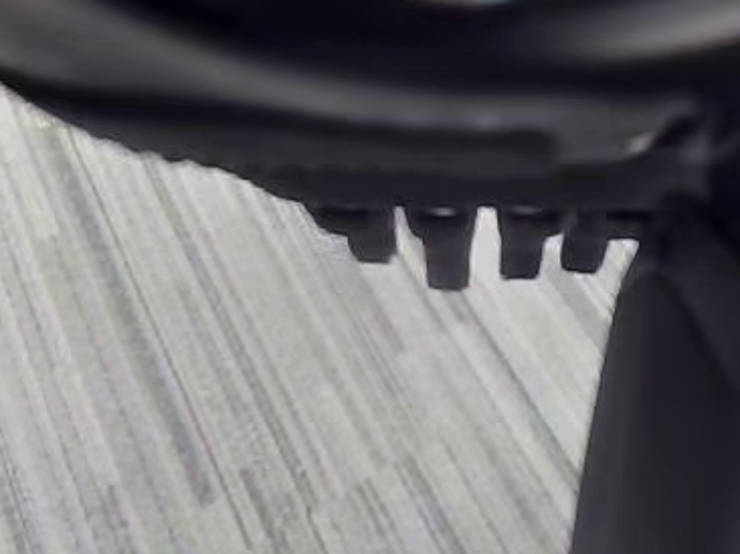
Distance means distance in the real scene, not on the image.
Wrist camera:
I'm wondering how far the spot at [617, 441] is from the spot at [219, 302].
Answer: roughly 23.2in
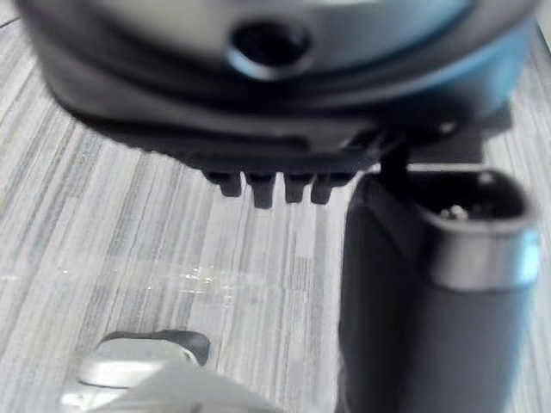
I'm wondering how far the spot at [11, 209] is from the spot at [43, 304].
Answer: roughly 7.8in
